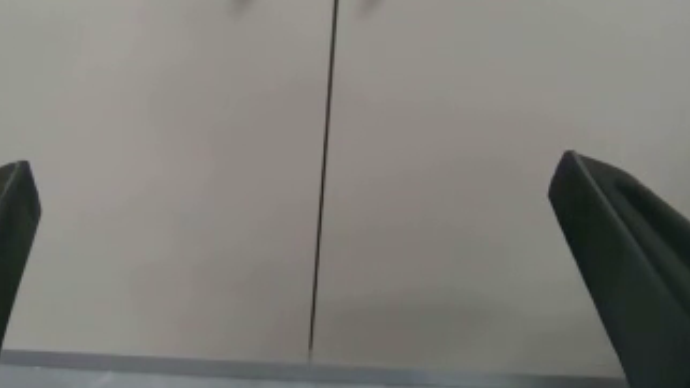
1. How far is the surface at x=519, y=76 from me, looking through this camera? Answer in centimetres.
Around 49.1 cm.
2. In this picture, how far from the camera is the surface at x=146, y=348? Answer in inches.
Around 26.6 in.
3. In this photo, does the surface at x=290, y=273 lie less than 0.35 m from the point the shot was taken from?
No.
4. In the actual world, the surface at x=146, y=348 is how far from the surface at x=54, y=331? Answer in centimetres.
Around 9.3 cm.
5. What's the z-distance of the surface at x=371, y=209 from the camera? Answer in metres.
Around 0.565 m.
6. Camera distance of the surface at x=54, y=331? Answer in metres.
Around 0.651 m.
